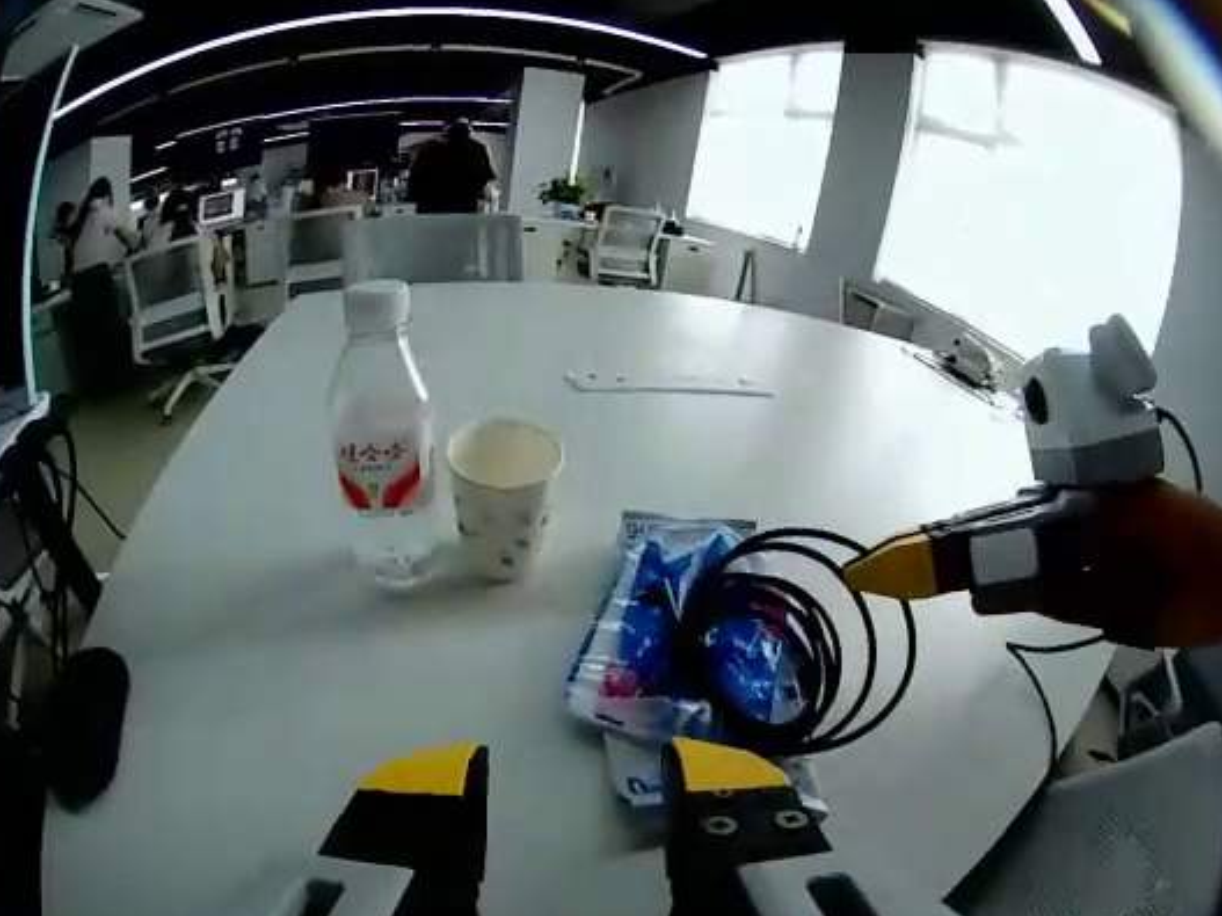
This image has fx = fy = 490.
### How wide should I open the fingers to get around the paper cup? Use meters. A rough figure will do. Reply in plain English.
Roughly 0.05 metres.

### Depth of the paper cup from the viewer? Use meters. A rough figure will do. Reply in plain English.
The depth is 0.30 metres.

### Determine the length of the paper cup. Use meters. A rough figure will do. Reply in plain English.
I'd guess 0.10 metres.

